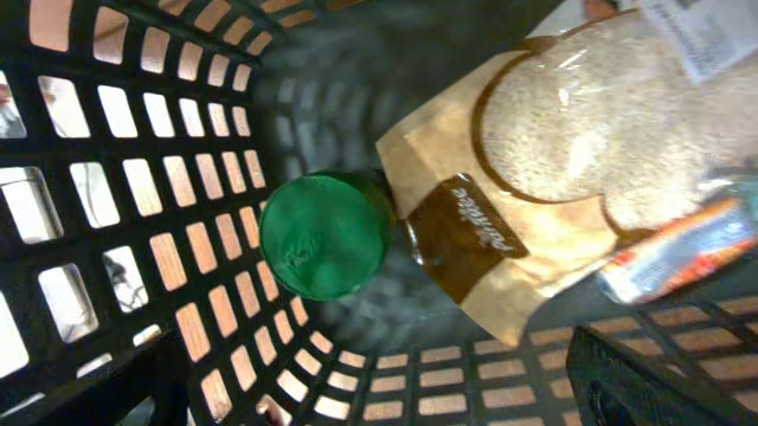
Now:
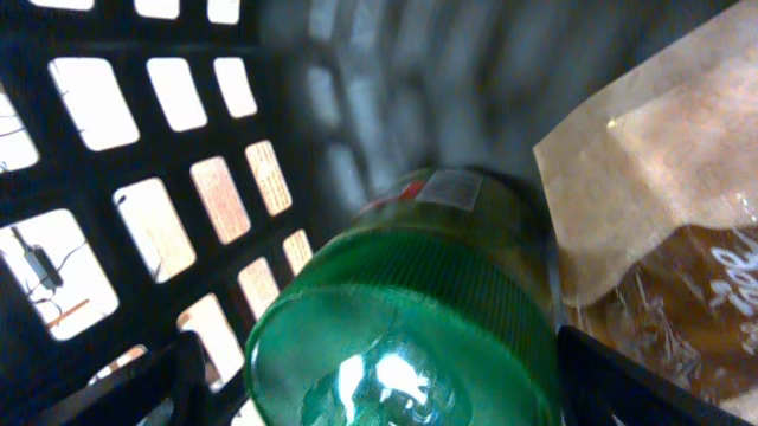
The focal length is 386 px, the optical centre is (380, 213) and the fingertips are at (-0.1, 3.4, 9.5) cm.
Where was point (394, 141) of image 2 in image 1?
[321, 154]
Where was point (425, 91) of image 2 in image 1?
[337, 130]
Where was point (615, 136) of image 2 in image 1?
[407, 141]
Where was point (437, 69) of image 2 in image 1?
[343, 119]
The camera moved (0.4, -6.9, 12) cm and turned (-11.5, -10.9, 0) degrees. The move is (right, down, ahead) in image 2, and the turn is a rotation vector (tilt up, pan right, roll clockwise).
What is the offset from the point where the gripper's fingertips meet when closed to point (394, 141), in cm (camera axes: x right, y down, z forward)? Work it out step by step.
Same point in image 1: (321, 154)
Lens distortion: small
Without the rotation = (321, 154) rotated by (11.5, 10.9, 0) degrees = (394, 72)
Shift in y = 72 - 141 = -69 px
Pixels from centre = 72 - 213 = -141 px
Depth = (focal length · move down - pixels from centre · move ahead) / shift = (386 · (-6.9) - (-141) · 12) / (-69) = (-2663.4 - (-1692)) / (-69) = -971.4 / (-69) = 14.1 cm
Right of the camera = (x - centre x) · depth / focal length = (394 - 380) · 14.1 / 386 = 0.5 cm
Down from the camera = (y - centre y) · depth / focal length = (141 - 213) · 14.1 / 386 = -2.6 cm
From the fingertips = (right, down, depth) - fingertips = (0.5, -2.6, 14.1) - (-0.1, 3.4, 9.5) = (0.6, -6.0, 4.6) cm
Would closing now pinch that exact spot? no
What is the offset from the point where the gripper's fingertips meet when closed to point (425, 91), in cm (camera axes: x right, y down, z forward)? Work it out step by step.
Same point in image 1: (337, 130)
Lens distortion: small
Without the rotation = (337, 130) rotated by (11.5, 10.9, 0) degrees = (411, 44)
Shift in y = 44 - 91 = -47 px
Pixels from centre = 44 - 213 = -169 px
Depth = (focal length · move down - pixels from centre · move ahead) / shift = (386 · (-6.9) - (-169) · 12) / (-47) = (-2663.4 - (-2028)) / (-47) = -635.4 / (-47) = 13.5 cm
Right of the camera = (x - centre x) · depth / focal length = (425 - 380) · 13.5 / 386 = 1.6 cm
Down from the camera = (y - centre y) · depth / focal length = (91 - 213) · 13.5 / 386 = -4.3 cm
From the fingertips = (right, down, depth) - fingertips = (1.6, -4.3, 13.5) - (-0.1, 3.4, 9.5) = (1.7, -7.7, 4.0) cm
Would closing now pinch that exact spot? no
